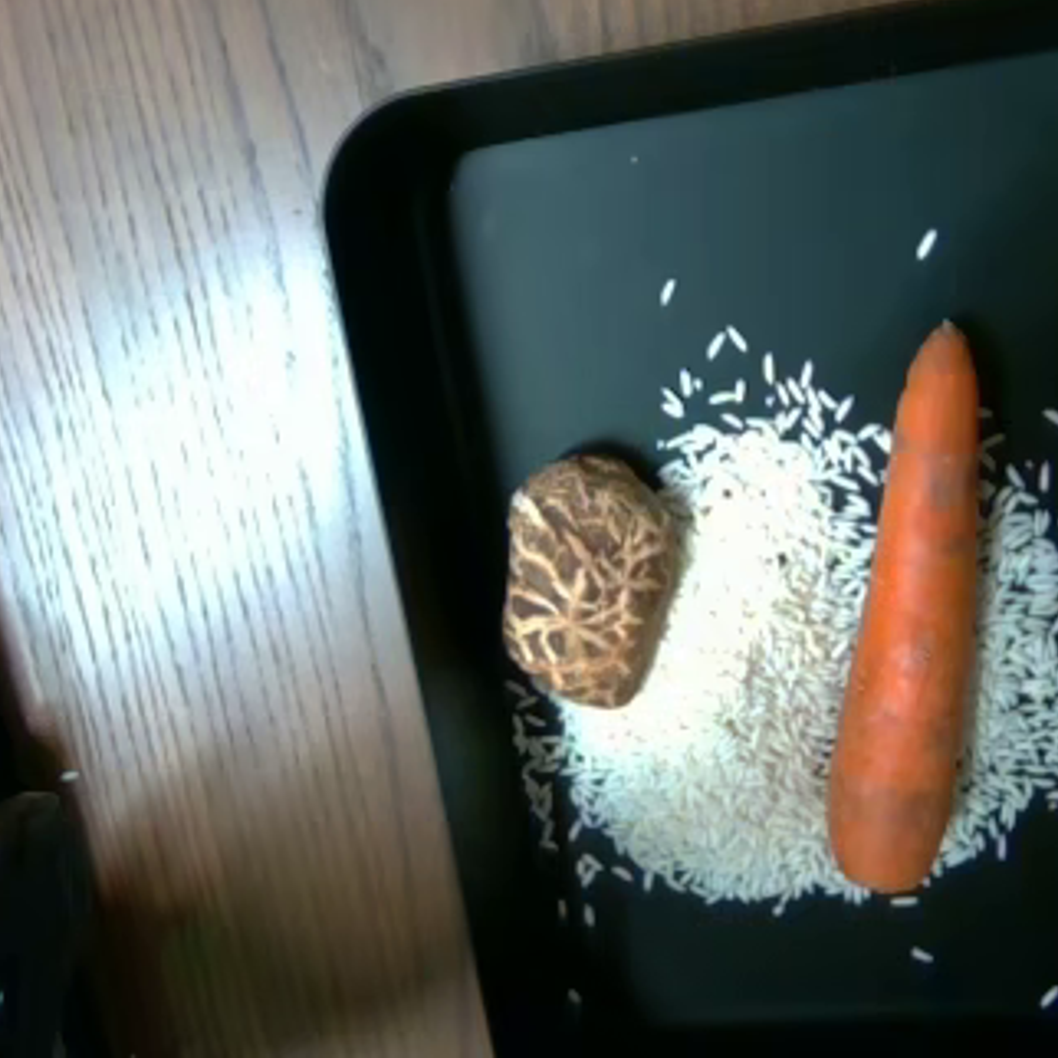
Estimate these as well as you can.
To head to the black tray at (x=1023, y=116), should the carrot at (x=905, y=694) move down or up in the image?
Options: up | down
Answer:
up
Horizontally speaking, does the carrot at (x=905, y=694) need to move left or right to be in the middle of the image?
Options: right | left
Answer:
left
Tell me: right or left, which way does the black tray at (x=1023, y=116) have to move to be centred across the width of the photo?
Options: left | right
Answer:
left
